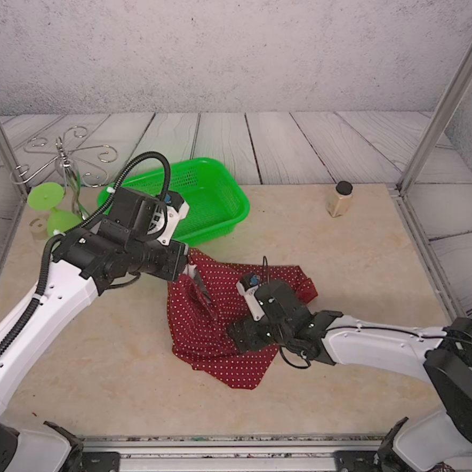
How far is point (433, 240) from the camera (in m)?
1.144
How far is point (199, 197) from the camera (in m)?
1.208
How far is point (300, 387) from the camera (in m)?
0.852
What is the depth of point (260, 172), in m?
1.239
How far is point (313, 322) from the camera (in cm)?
67.4
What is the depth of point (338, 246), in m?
1.092
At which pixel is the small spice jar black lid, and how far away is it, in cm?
(337, 207), 112.4 cm
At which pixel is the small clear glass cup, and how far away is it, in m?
(39, 230), 0.999 m
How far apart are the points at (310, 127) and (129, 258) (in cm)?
76.1
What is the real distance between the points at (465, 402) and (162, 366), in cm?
58.1
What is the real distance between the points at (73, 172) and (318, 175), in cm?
74.2
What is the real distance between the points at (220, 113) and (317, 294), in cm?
53.1
